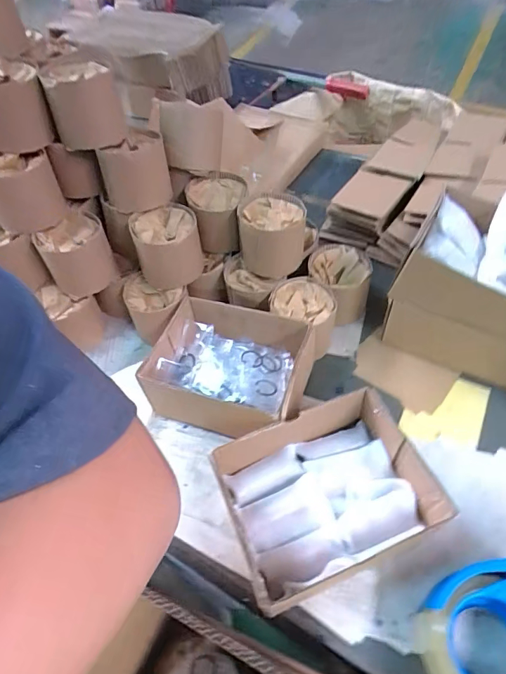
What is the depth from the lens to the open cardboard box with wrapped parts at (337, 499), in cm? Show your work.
Edge pixels: (253, 594), (446, 491)
Physical span parallel to the image plane ≈ 23.4 cm
Span in pixels = √((446 − 253)² + (594 − 491)²) = 219 px
Focal length ≈ 420 px
Depth = focal length × physical span / span in pixels = 420 × 23.4 / 219 = 44.9 cm
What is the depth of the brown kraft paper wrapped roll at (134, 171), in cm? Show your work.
Edge pixels: (130, 128), (150, 209)
Physical span parallel to the image plane ≈ 12.1 cm
Span in pixels = √((150 − 130)² + (209 − 128)²) = 83 px
Depth = focal length × physical span / span in pixels = 420 × 12.1 / 83 = 61.2 cm
